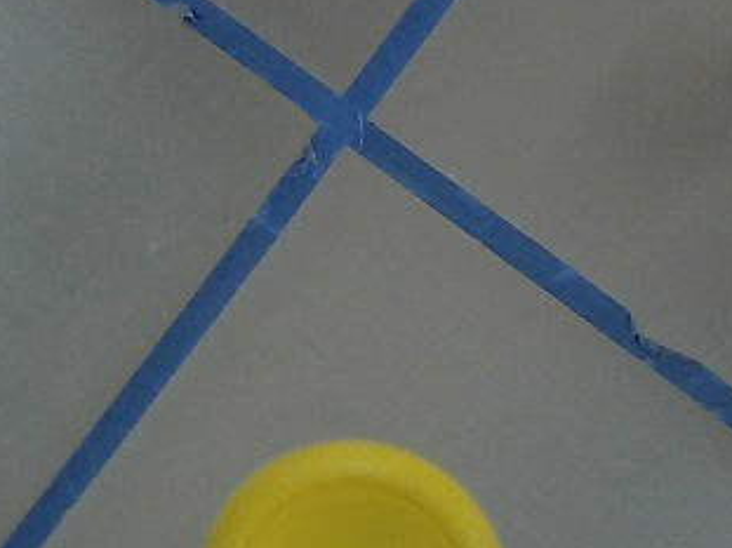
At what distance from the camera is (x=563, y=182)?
334 mm

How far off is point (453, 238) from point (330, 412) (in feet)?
0.21

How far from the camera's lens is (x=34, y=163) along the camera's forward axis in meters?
0.33

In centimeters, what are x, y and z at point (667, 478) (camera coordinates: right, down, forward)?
(9.0, 6.1, 34.0)

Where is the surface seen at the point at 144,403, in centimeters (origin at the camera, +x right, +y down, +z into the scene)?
(-6.9, 4.0, 33.5)

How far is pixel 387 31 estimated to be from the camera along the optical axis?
1.085 ft

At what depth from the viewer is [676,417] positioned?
339 millimetres

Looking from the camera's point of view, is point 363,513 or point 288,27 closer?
point 363,513

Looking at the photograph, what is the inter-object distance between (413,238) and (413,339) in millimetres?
31

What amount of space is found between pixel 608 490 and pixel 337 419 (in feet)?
0.28

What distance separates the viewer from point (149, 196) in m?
0.33

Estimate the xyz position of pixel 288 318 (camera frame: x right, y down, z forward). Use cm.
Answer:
(-2.4, 1.4, 33.5)

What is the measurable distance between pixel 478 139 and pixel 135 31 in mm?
111

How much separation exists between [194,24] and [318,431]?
13.1 centimetres

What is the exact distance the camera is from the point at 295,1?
1.081 ft

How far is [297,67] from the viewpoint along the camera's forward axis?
13.02 inches

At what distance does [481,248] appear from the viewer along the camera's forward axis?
335 mm

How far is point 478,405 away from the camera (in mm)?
338

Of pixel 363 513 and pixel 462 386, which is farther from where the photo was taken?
pixel 462 386

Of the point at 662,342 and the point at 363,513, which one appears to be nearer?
the point at 363,513

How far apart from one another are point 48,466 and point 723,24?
0.25 metres
